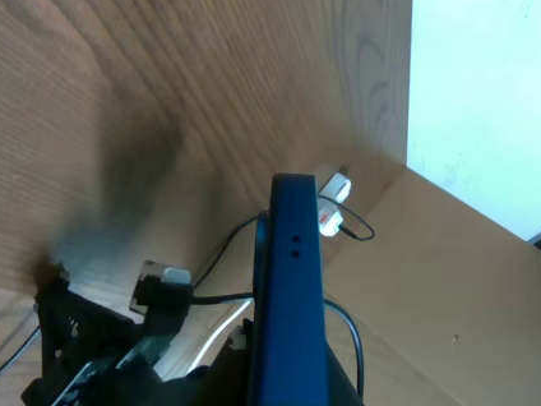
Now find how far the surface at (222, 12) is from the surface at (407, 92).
546 mm
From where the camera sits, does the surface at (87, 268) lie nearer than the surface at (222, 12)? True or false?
False
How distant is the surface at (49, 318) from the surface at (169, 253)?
157 mm
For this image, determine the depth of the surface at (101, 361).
289 mm
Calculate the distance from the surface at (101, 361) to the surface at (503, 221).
991 mm
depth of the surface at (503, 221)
998 mm
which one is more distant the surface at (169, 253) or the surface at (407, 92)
The surface at (407, 92)
